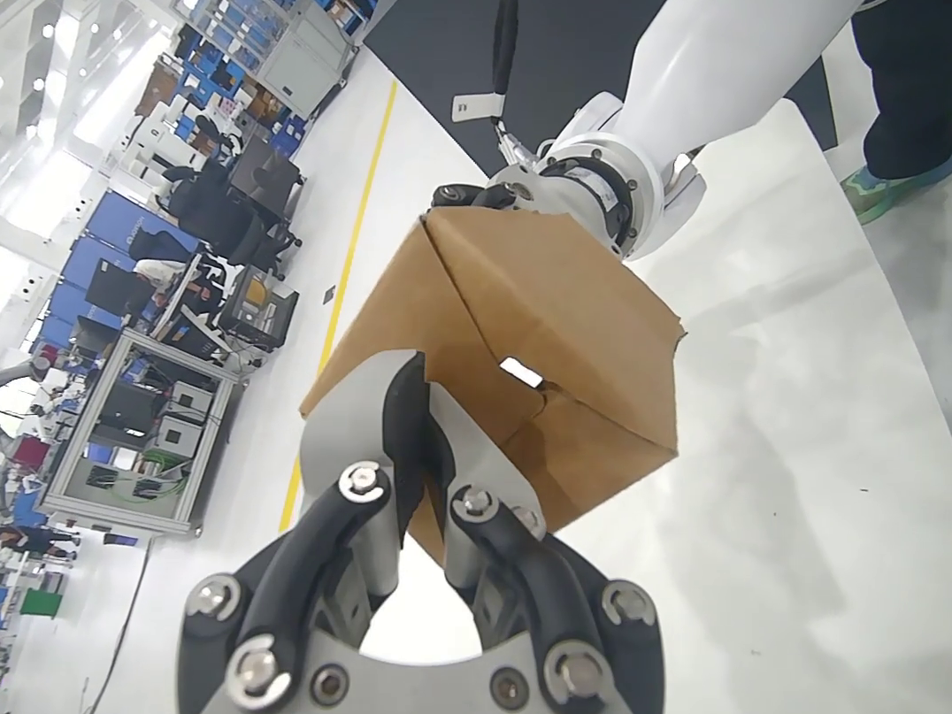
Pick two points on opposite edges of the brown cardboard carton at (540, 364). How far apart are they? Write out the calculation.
Physical span ≈ 8.8 cm
Endpoints: (375, 287), (675, 428)
Span in pixels = sqrt((675 - 375)^2 + (428 - 287)^2) = 331 px
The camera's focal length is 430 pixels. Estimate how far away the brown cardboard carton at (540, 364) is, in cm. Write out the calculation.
Depth = focal length * physical span / span in pixels = 430 * 8.8 / 331 = 11.4 cm
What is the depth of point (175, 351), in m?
2.95
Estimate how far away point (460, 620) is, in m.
0.44
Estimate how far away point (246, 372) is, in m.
3.33
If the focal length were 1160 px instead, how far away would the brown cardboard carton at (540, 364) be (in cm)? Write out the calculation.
Depth = focal length * physical span / span in pixels = 1160 * 8.8 / 331 = 30.8 cm
